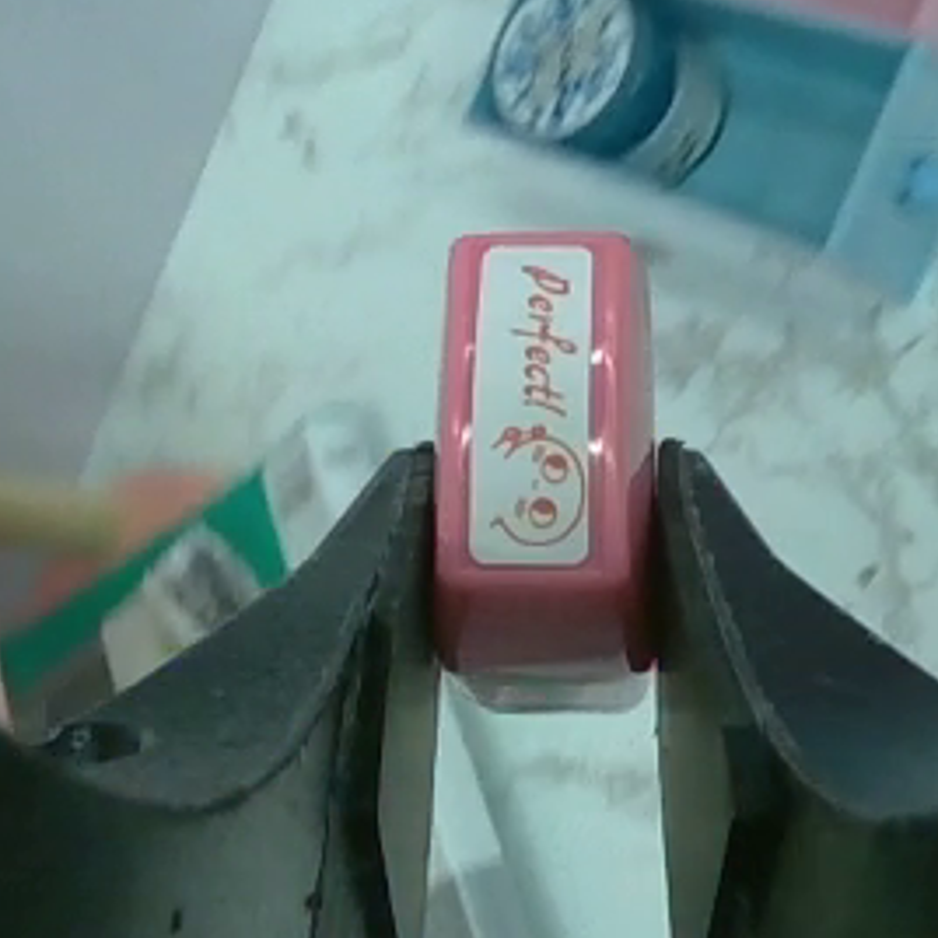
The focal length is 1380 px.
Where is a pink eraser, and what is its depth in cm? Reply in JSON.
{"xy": [551, 379], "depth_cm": 11.9}
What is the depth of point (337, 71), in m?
0.664
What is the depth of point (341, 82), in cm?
66.0
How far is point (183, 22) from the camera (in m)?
0.664
